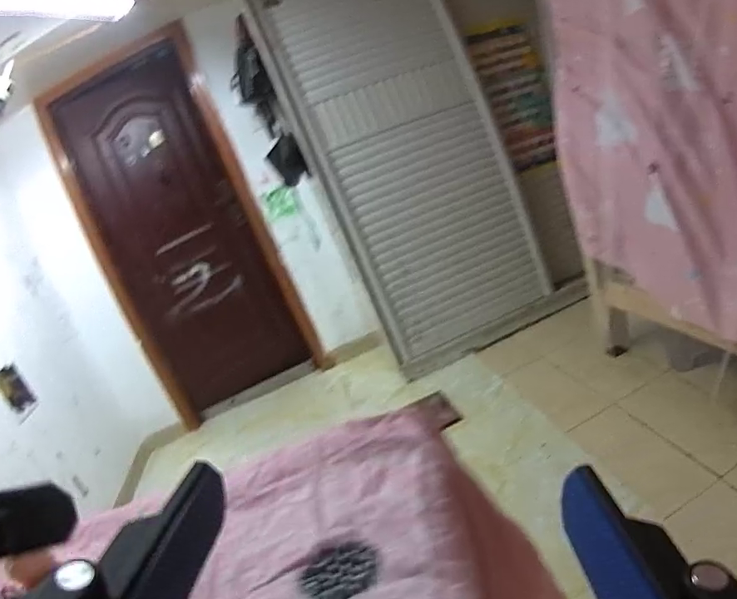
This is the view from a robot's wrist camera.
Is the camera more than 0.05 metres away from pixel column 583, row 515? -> Yes.
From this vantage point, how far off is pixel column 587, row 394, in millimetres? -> 1582 millimetres.
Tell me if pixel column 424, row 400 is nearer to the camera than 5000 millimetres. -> Yes.
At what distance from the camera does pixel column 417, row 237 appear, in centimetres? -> 210.3 centimetres.
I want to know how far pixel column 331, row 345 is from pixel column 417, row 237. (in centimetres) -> 95.0 centimetres.
